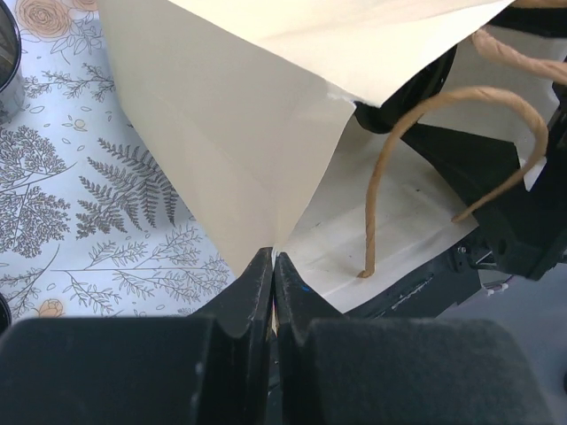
closer: the point at (520, 265) or the point at (49, 190) = point at (520, 265)
distance from camera to the point at (92, 50) (centimetres) = 30.5
the point at (208, 279) camera distance (centimetres) = 34.9
the point at (520, 265)–the point at (49, 190) distance (centimetres) = 33.3
